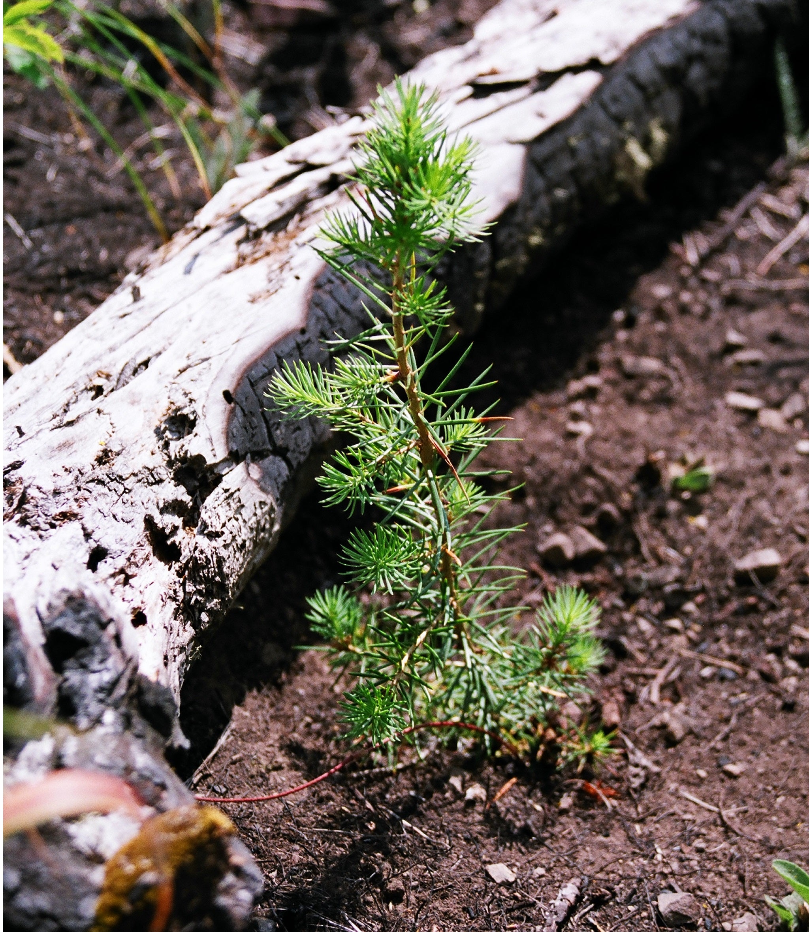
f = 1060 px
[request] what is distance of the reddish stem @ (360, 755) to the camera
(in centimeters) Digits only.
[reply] 30.0
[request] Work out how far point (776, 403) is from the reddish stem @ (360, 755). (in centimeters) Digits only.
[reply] 21.9
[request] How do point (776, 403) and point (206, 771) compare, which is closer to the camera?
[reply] point (206, 771)
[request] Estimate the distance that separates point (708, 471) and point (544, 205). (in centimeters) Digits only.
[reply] 11.7
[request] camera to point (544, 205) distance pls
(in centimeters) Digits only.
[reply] 39.9
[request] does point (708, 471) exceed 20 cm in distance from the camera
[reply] yes
